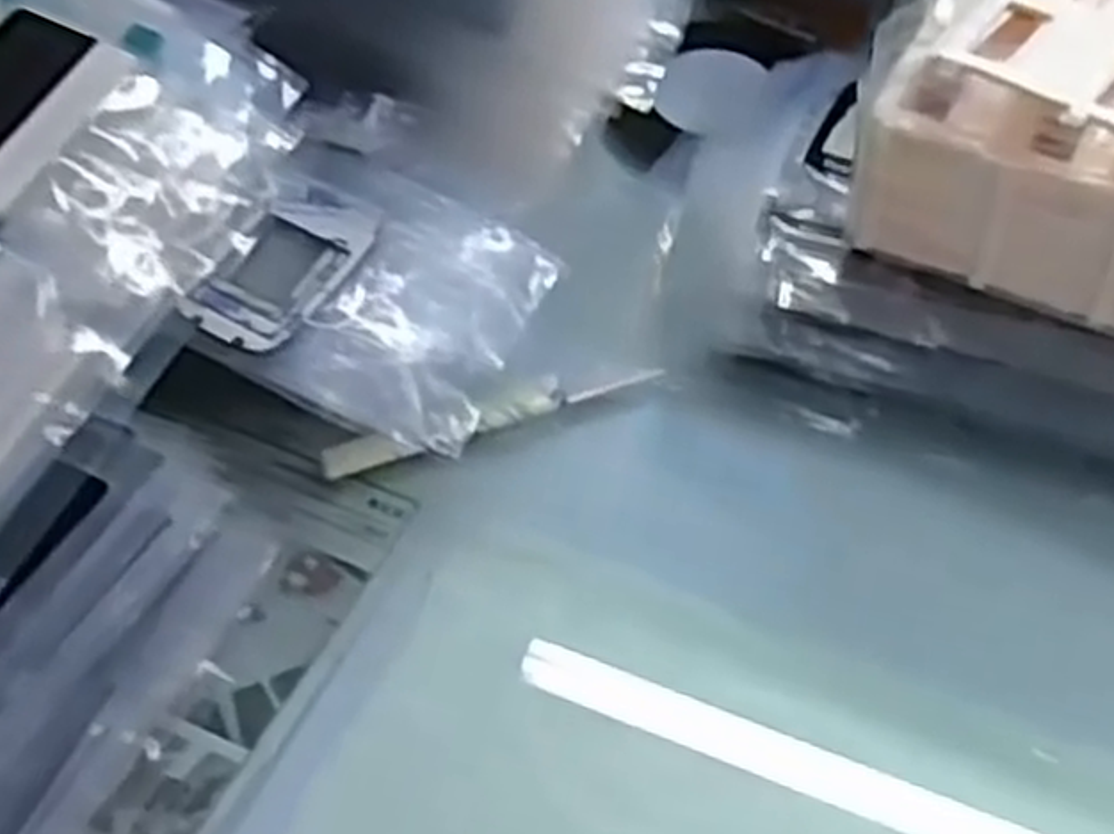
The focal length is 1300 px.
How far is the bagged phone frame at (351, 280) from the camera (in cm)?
37.7
